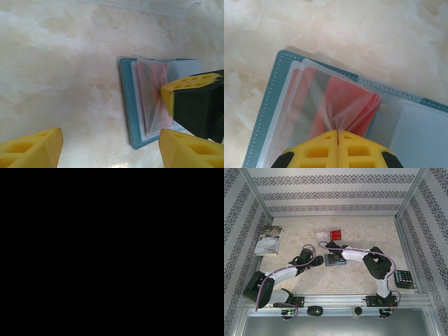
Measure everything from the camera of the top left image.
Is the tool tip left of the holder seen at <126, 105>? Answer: yes
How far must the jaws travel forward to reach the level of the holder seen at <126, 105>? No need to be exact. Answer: Something like 6 centimeters.
